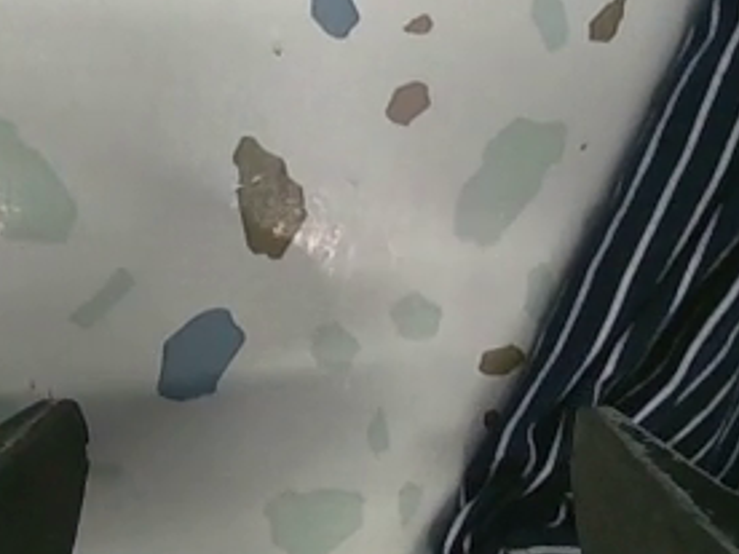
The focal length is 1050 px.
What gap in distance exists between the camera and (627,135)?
0.643 feet

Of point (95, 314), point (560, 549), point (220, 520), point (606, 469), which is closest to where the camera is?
point (606, 469)

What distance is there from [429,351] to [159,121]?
65 mm

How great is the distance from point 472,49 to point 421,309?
1.77 inches

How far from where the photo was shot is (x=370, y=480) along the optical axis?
0.609ft

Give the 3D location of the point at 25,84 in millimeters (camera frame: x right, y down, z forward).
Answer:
(-45, -25, 137)

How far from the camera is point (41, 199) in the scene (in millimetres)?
142

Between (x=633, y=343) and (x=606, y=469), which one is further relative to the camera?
(x=633, y=343)

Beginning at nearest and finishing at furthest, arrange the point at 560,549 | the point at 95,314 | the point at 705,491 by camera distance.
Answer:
the point at 705,491 → the point at 95,314 → the point at 560,549

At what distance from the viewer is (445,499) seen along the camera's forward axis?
197 mm

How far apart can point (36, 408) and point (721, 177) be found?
13.1 cm

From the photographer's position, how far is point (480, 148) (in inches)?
7.03

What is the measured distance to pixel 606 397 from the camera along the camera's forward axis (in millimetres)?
203

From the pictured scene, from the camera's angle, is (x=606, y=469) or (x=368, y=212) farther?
(x=368, y=212)

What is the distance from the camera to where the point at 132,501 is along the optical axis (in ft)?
0.533

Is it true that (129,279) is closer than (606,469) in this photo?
No

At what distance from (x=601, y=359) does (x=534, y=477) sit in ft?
0.085

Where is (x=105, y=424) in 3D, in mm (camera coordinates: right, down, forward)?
(-39, 22, 156)

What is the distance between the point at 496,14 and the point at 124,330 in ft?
0.260

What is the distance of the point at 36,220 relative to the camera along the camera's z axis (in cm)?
14.3

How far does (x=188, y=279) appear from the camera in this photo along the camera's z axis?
0.157 meters

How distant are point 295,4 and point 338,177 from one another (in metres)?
0.028

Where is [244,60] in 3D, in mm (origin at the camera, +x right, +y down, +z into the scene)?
(-18, -32, 152)
